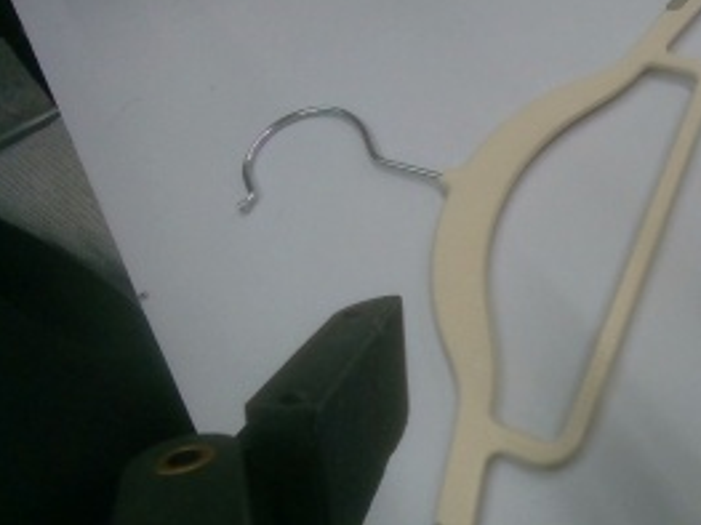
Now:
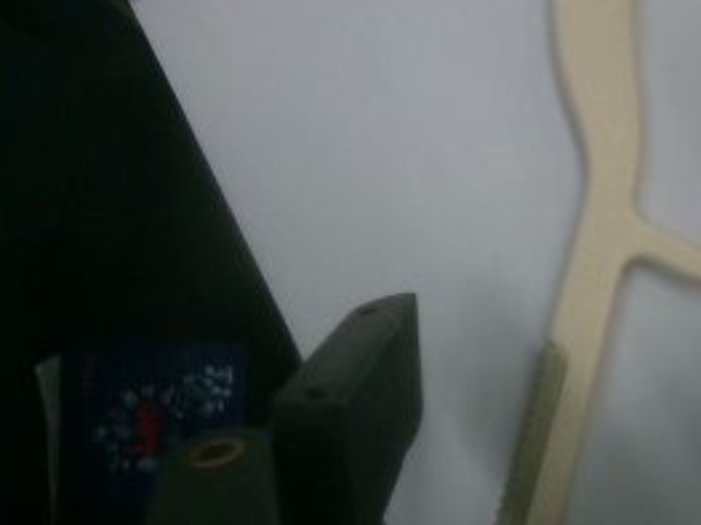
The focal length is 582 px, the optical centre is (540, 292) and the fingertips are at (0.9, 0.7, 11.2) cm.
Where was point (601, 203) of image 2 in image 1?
[468, 418]
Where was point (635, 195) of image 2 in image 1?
[492, 409]
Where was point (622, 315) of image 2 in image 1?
[488, 498]
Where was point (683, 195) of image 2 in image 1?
[526, 403]
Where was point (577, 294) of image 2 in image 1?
[453, 486]
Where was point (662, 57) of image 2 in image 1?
[507, 307]
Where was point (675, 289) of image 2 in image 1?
[526, 473]
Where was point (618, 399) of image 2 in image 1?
out of view
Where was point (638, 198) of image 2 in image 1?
[494, 410]
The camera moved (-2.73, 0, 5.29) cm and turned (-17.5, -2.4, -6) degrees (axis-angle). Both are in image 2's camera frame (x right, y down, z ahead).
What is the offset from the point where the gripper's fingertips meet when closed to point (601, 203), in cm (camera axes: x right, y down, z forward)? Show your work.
Same point in image 1: (468, 418)
Lens distortion: small
Corrected for the turn = (468, 418) rotated by (17.5, 2.4, 6) degrees = (491, 232)
Parallax in x = 491 - 601 = -110 px
Pixels from centre = 491 - 540 = -49 px
Depth = (focal length * move right - pixels from centre * move ahead) / parallax = (582 * (-2.73) - (-49) * 5.29) / (-110) = (-1588.86 - (-259.21)) / (-110) = -1329.65 / (-110) = 12.1 cm
Right of the camera = (x - centre x) * depth / focal length = (601 - 540) * 12.1 / 582 = 1.3 cm
Down from the camera = (y - centre y) * depth / focal length = (203 - 292) * 12.1 / 582 = -1.9 cm
From the fingertips = (right, down, depth) - fingertips = (1.3, -1.9, 12.1) - (0.9, 0.7, 11.2) = (0.4, -2.6, 0.9) cm
Between the fingers? no
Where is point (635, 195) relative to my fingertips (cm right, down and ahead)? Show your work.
Same point in image 1: (492, 409)
Lens distortion: small
Corrected for the turn = (492, 409) rotated by (17.5, 2.4, 6) degrees = (515, 225)
Parallax in x = 515 - 635 = -120 px
Pixels from centre = 515 - 540 = -25 px
Depth = (focal length * move right - pixels from centre * move ahead) / parallax = (582 * (-2.73) - (-25) * 5.29) / (-120) = (-1588.86 - (-132.25)) / (-120) = -1456.61 / (-120) = 12.1 cm
Right of the camera = (x - centre x) * depth / focal length = (635 - 540) * 12.1 / 582 = 2.0 cm
Down from the camera = (y - centre y) * depth / focal length = (195 - 292) * 12.1 / 582 = -2.0 cm
From the fingertips = (right, down, depth) - fingertips = (2.0, -2.0, 12.1) - (0.9, 0.7, 11.2) = (1.1, -2.7, 0.9) cm
Between the fingers? no
